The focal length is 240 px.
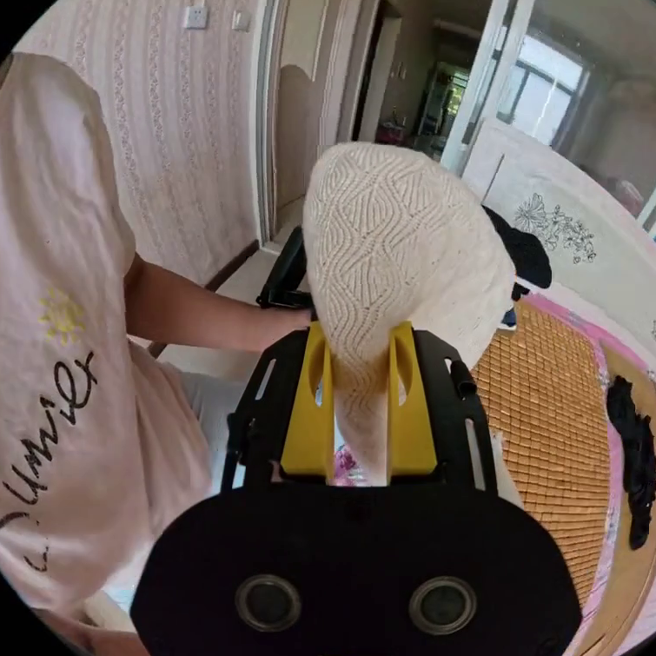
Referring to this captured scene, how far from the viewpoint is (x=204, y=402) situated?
0.374 metres

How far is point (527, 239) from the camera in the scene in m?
0.482

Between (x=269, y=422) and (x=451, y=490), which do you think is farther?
(x=269, y=422)

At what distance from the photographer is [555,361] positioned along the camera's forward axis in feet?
2.007

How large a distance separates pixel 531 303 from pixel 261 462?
1.114 meters

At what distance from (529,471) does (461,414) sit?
0.659 metres

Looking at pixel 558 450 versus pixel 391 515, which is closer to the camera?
pixel 391 515

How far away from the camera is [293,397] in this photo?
8.0cm

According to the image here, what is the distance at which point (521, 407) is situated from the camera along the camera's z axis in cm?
51.9

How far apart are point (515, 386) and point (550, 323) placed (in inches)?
16.95

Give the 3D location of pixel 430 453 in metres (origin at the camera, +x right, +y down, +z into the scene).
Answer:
(0.028, 0.035, 0.059)

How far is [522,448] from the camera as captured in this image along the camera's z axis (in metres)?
0.449

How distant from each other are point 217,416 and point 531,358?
879 mm

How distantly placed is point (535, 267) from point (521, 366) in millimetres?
315

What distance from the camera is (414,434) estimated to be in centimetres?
6.5

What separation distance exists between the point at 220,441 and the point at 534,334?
98.5 cm

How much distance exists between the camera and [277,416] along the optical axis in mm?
74

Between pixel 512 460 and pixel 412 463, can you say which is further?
pixel 512 460

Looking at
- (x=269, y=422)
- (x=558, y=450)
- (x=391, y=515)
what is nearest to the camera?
(x=391, y=515)

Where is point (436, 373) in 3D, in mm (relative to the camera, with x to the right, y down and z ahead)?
(39, 17, 82)

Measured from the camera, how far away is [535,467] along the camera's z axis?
16.37 inches

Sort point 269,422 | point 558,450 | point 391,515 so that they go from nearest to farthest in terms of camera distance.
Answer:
point 391,515 → point 269,422 → point 558,450

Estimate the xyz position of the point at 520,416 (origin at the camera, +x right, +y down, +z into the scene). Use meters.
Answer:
(0.513, 0.247, 0.502)
